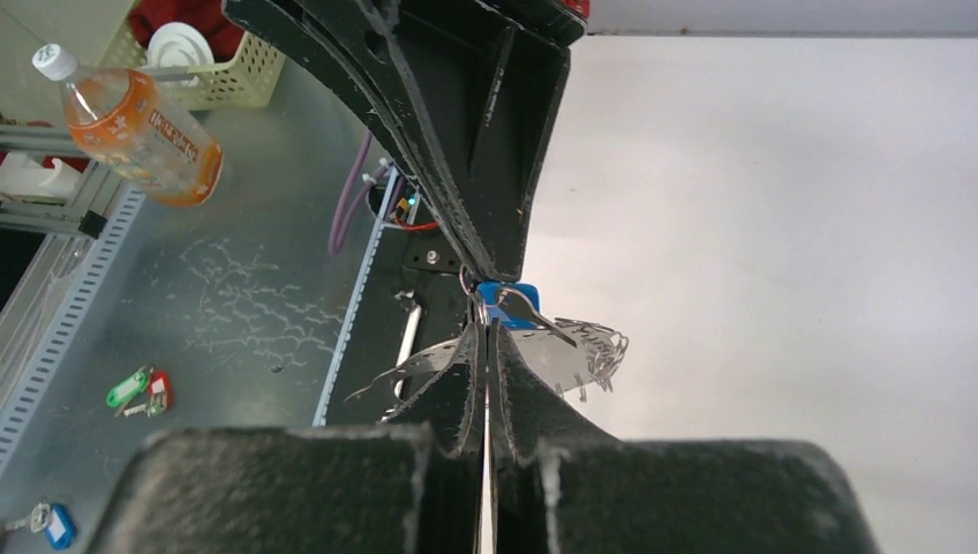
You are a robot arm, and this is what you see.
Comparing the blue-headed key @ (504,298) and the bottle @ (143,121), the more distant object is the bottle.
A grasp on the bottle @ (143,121) requires a jaw opening of about 10.7 cm.
The estimated distance from the blue-headed key @ (504,298) to the bottle @ (143,121) is 54.0 cm.
